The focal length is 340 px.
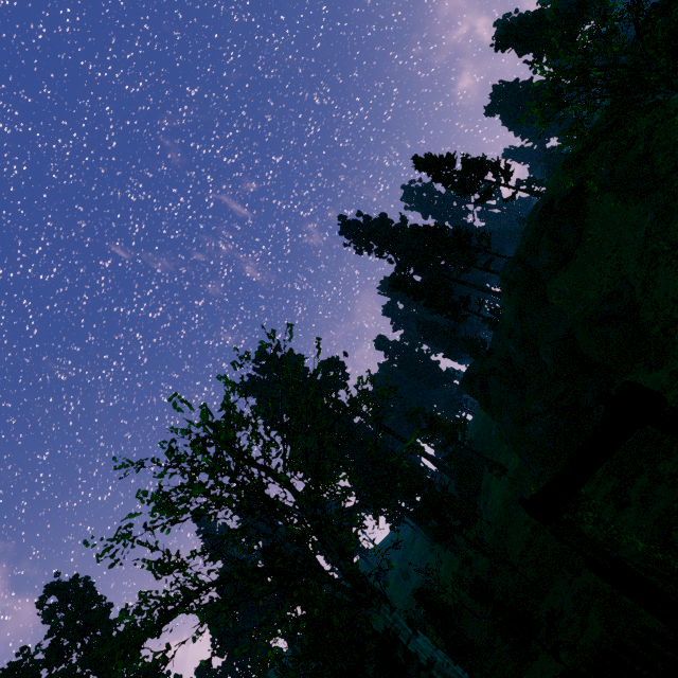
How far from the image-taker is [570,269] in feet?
99.4

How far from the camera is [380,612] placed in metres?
10.7

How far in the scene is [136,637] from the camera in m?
10.7

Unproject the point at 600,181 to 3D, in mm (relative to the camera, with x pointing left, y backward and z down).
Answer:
(-20859, -27078, -12566)

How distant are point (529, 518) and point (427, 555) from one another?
60.2 metres

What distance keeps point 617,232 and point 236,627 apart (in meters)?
97.3

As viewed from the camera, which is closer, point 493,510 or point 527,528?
point 527,528

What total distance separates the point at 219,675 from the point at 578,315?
323 ft

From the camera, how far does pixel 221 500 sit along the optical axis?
9.23 m

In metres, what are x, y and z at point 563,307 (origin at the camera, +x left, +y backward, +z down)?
(-21.10, -31.92, -2.94)

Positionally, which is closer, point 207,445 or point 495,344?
point 207,445

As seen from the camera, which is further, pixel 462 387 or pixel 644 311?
pixel 462 387

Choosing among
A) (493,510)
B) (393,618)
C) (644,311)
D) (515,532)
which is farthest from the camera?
(493,510)

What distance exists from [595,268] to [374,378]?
23.0 metres

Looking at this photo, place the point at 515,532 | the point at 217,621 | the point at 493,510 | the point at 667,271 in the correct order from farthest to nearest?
the point at 217,621 → the point at 493,510 → the point at 515,532 → the point at 667,271

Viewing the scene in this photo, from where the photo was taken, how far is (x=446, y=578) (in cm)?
5897

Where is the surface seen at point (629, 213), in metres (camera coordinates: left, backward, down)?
(-21.36, -24.91, -9.22)

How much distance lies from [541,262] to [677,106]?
1280 centimetres

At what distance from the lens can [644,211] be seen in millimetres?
23734

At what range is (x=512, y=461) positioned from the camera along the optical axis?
155ft

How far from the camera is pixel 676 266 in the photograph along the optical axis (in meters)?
18.3

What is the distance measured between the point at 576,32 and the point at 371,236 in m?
40.4

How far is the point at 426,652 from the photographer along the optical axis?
991 cm
